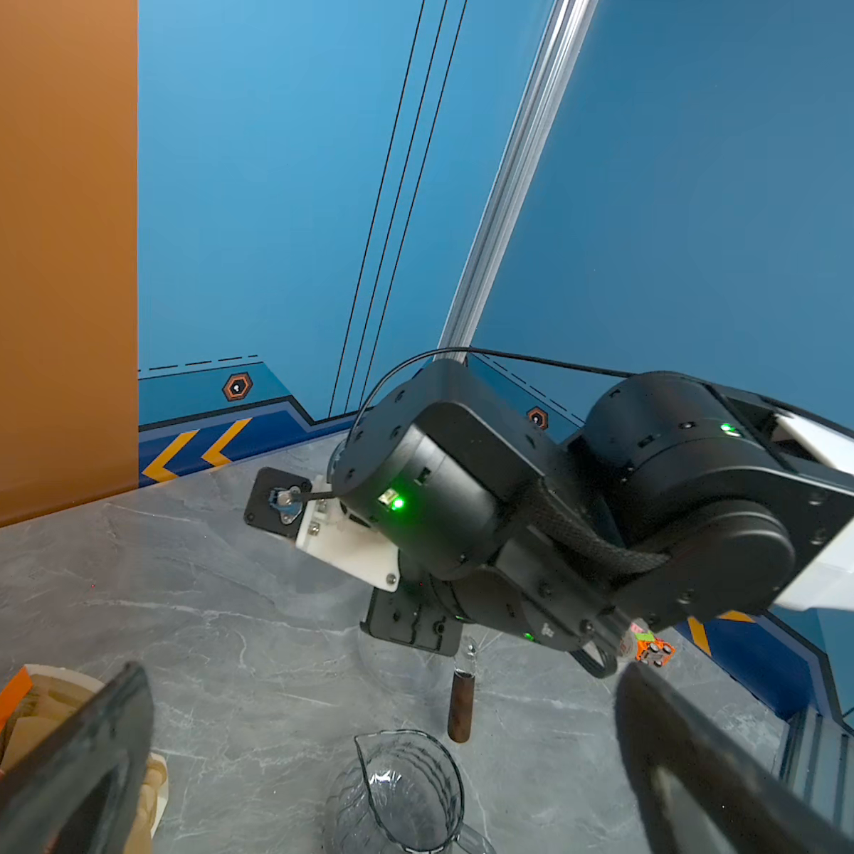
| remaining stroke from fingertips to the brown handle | 23 cm. |
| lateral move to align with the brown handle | 8 cm to the right. |
